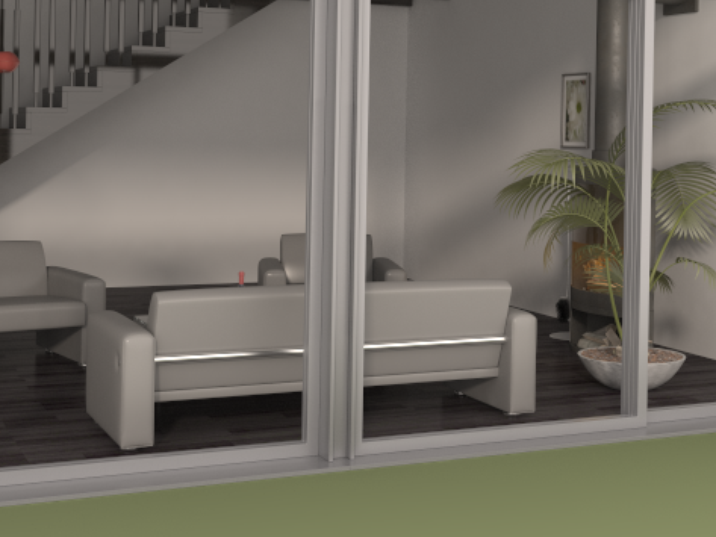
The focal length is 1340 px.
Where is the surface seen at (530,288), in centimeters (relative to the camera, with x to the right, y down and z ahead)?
(141, 16, 1098)

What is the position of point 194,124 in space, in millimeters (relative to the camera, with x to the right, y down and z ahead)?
(-1501, -1331, 12496)

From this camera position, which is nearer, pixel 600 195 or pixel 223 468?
pixel 223 468

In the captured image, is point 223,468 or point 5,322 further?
point 5,322

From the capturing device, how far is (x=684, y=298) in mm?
8958

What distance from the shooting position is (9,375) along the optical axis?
26.5ft

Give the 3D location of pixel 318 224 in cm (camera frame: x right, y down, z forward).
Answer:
(-17, -19, 595)

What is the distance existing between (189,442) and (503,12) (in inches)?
238

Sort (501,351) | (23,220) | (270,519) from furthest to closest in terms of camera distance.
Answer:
1. (23,220)
2. (501,351)
3. (270,519)

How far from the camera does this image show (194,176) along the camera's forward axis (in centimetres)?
1255

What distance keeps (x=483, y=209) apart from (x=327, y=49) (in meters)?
6.01

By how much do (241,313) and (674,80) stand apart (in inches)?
160

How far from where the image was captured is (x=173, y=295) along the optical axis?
6.18 metres

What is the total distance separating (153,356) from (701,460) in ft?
8.18

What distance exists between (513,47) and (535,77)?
1.53 feet

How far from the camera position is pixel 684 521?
5.10 m

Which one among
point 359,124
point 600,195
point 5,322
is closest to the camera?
point 359,124

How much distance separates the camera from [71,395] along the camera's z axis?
295 inches

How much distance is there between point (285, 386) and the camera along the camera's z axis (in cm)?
654

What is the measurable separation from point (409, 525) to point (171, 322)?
1678 millimetres

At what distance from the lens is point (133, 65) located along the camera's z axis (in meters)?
11.2

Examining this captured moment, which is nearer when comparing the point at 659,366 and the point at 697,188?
the point at 659,366

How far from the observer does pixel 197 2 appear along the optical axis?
12.4 metres
